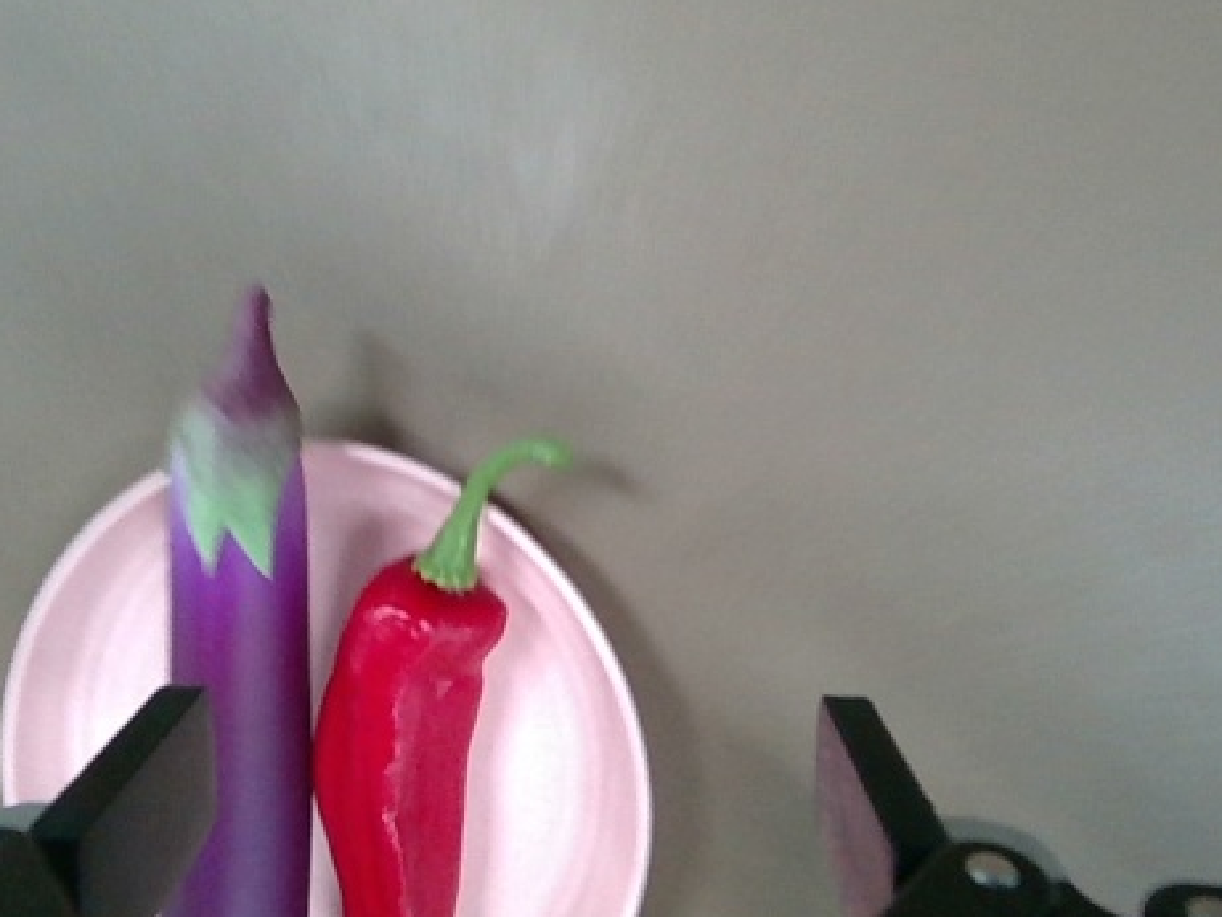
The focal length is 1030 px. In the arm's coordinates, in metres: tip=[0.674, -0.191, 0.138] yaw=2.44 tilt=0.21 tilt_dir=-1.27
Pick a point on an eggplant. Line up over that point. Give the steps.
Eggplant: pixel (245, 701)
Going straight down, the gripper lands at: (634, 583)
Gap right in the picture ≈ -0.097 m
Gap up in the picture ≈ -0.022 m
Picture right, in the arm's axes = (cos(yaw), sin(yaw)) = (cos(2.44), sin(2.44)) = (-0.764, 0.645)
Picture up, in the arm's axes = (-sin(yaw), cos(yaw)) = (-0.645, -0.764)
Move = gap right × picture right + gap up × picture up = -0.097 × (-0.764, 0.645) + (-0.022) × (-0.645, -0.764) = (0.088, -0.046) m
New position = tip + move = (0.674, -0.191) + (0.088, -0.046) = (0.762, -0.237) m
Distance to move = √(0.088² + (-0.046)²) = 0.099 m
Lined up already (within 0.02 m)? 0.099 ≥ 0.02, so no
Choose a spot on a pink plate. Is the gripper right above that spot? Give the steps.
Pink plate: pixel (573, 777)
Going straight down, the gripper lands at: (634, 583)
Gap right in the picture ≈ -0.020 m
Gap up in the picture ≈ -0.057 m
Picture right, in the arm's axes = (cos(yaw), sin(yaw)) = (cos(2.44), sin(2.44)) = (-0.764, 0.645)
Picture up, in the arm's axes = (-sin(yaw), cos(yaw)) = (-0.645, -0.764)
Move = gap right × picture right + gap up × picture up = -0.020 × (-0.764, 0.645) + (-0.057) × (-0.645, -0.764) = (0.052, 0.031) m
New position = tip + move = (0.674, -0.191) + (0.052, 0.031) = (0.726, -0.160) m
Distance to move = √(0.052² + 0.031²) = 0.061 m
Lined up (within 0.02 m)? 0.061 ≥ 0.02, so no
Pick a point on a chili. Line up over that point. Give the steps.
Chili: pixel (401, 767)
Going straight down, the gripper lands at: (634, 583)
Gap right in the picture ≈ -0.060 m
Gap up in the picture ≈ -0.044 m
Picture right, in the arm's axes = (cos(yaw), sin(yaw)) = (cos(2.44), sin(2.44)) = (-0.764, 0.645)
Picture up, in the arm's axes = (-sin(yaw), cos(yaw)) = (-0.645, -0.764)
Move = gap right × picture right + gap up × picture up = -0.060 × (-0.764, 0.645) + (-0.044) × (-0.645, -0.764) = (0.074, -0.005) m
New position = tip + move = (0.674, -0.191) + (0.074, -0.005) = (0.748, -0.196) m
Distance to move = √(0.074² + (-0.005)²) = 0.074 m
Lined up already (within 0.02 m)? 0.074 ≥ 0.02, so no
